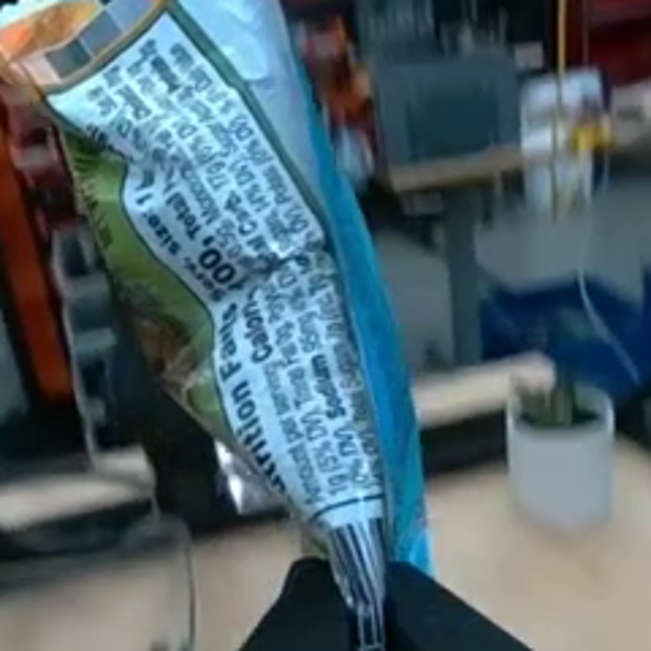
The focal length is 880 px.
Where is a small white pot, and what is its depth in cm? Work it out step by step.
Pixel: (560, 457)
Edges: (508, 459), (611, 459)
Size in the image = 611 - 508 = 103 px
Real size ≈ 7.1 cm
Distance from the camera = focal length × real size / size in the image = 880 × 7.1 / 103 = 60.7 cm
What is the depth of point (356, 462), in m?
0.096
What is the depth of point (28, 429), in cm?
272.3
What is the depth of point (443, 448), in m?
0.741
